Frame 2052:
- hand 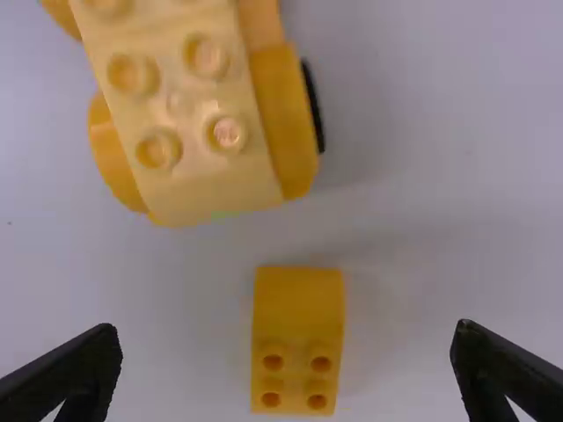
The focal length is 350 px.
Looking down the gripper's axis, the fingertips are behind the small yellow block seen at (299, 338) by 1.2 centimetres.
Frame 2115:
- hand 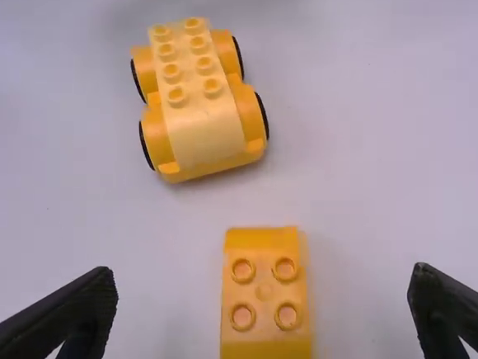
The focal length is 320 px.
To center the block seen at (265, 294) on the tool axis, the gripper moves 0.2 centimetres right and 1.9 centimetres down.
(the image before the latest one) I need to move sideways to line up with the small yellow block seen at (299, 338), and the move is 0.5 centimetres right.
